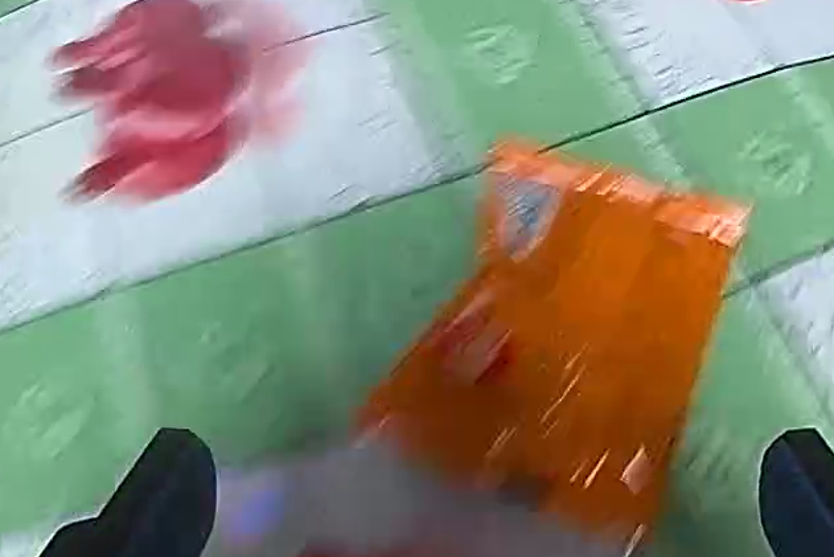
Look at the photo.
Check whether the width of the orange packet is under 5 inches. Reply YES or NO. YES
